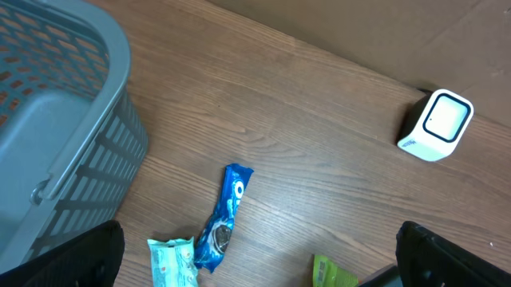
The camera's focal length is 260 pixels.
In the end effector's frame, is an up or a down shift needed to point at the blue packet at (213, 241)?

down

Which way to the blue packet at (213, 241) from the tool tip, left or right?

left

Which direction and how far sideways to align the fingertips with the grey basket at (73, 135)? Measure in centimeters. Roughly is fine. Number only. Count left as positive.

16

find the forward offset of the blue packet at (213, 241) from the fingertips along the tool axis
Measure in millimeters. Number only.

247

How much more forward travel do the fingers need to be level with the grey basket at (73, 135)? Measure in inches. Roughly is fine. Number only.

5

